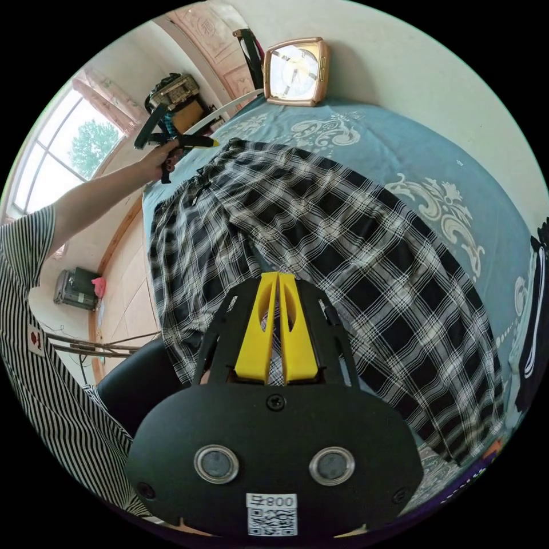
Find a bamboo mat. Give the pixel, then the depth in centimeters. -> Not in frame.
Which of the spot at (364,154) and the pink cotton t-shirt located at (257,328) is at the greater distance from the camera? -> Not in view.
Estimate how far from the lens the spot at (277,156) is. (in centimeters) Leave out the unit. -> 30.0
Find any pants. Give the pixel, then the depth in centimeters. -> (343,246), 19.9 centimetres
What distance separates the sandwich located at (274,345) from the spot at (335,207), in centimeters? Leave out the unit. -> Not visible.
